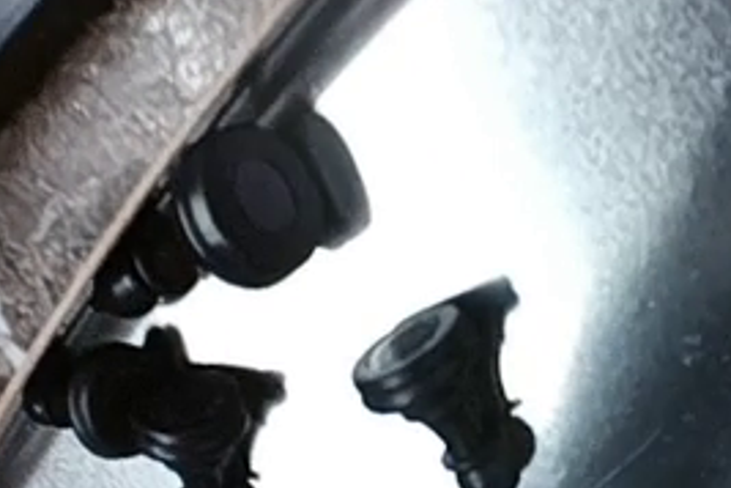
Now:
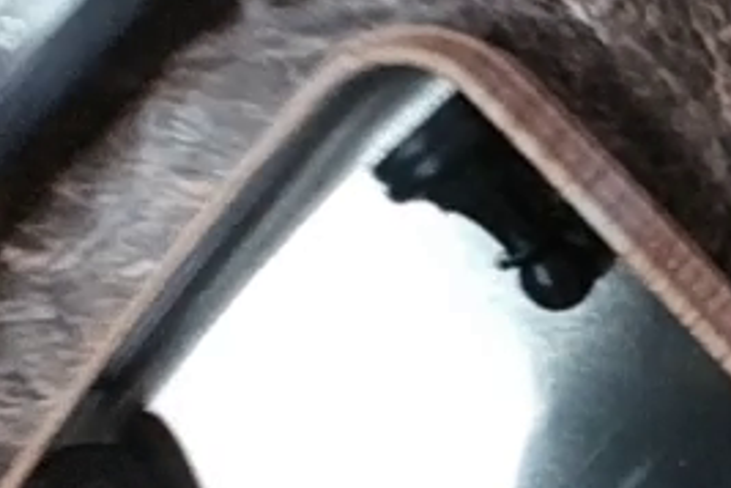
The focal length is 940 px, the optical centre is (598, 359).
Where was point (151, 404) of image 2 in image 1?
[310, 100]
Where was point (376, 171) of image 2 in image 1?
out of view
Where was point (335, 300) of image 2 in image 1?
out of view
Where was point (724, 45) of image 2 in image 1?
out of view
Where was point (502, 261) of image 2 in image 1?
out of view
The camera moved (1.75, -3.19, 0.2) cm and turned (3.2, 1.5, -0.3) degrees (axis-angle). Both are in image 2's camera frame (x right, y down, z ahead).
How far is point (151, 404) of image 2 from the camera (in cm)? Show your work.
Match in image 1: (310, 100)
Lens distortion: too large to triangulate
Depth by eye ≈ 10.6 cm
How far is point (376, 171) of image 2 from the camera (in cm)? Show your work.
Match in image 1: out of view, so can't triangulate
Depth by eye ≈ 8.5 cm
